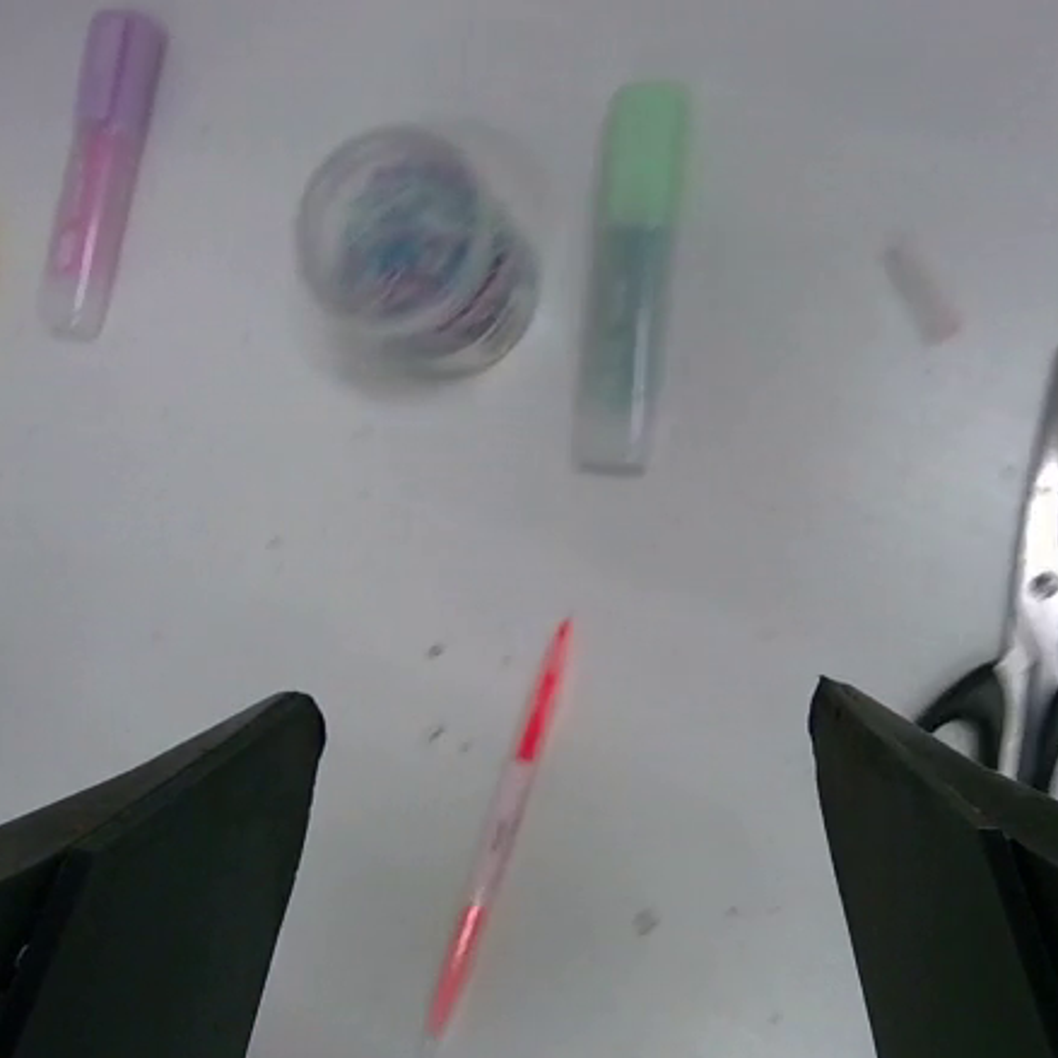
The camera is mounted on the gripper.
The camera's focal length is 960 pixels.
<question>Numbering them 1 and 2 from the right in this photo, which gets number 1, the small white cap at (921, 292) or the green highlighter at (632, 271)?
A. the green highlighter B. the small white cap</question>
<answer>B.</answer>
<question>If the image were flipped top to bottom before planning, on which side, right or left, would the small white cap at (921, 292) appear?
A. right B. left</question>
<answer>A.</answer>
